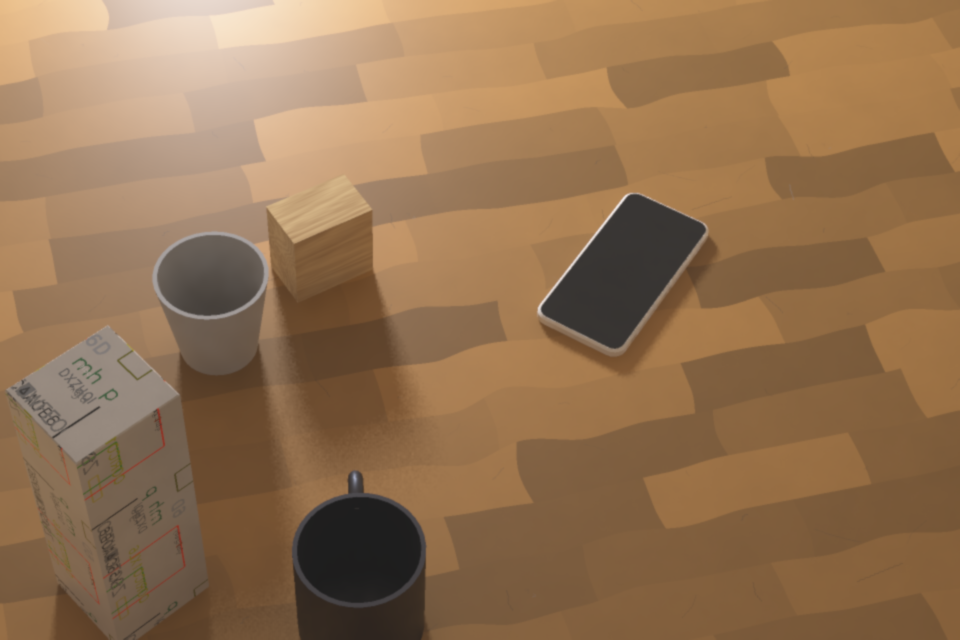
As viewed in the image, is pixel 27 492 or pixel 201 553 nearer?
pixel 201 553

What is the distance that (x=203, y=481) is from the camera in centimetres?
125.1

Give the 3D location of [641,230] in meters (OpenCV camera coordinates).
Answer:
(0.123, -0.068, 1.400)

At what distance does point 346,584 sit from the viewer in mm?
1200

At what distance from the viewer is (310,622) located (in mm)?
1133

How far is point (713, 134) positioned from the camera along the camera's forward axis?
1479mm

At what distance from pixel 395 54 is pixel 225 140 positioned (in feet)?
0.551

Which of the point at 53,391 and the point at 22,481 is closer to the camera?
the point at 53,391

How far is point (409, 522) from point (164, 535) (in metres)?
0.150

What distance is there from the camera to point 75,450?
1.010m

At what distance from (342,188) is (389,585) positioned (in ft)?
1.000

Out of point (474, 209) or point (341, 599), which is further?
point (474, 209)

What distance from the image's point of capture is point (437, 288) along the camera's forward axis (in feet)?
4.485

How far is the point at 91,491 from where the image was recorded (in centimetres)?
103.2

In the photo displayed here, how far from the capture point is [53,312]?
1.340m

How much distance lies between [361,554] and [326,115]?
42.6 centimetres

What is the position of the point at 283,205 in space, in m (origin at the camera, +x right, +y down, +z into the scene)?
(-0.142, -0.083, 1.325)
